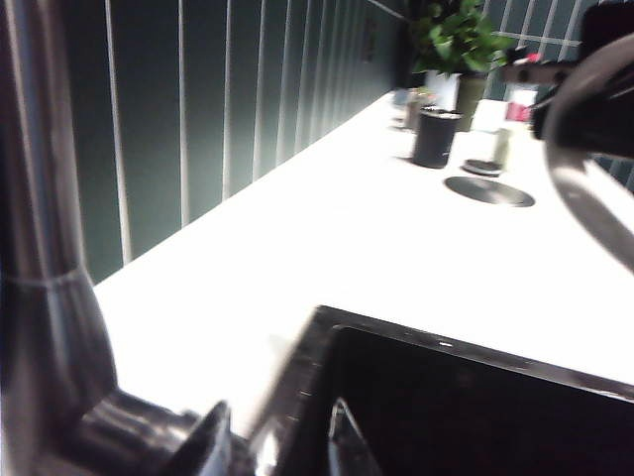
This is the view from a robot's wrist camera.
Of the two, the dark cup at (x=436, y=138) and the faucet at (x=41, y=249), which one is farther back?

The dark cup

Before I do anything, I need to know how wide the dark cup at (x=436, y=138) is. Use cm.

7.3 centimetres

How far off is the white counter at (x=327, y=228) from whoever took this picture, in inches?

22.7 inches

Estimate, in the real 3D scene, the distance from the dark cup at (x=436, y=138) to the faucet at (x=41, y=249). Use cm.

82.3 centimetres

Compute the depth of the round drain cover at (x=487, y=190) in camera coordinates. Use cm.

80.4 centimetres

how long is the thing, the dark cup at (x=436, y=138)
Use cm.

11.7 centimetres

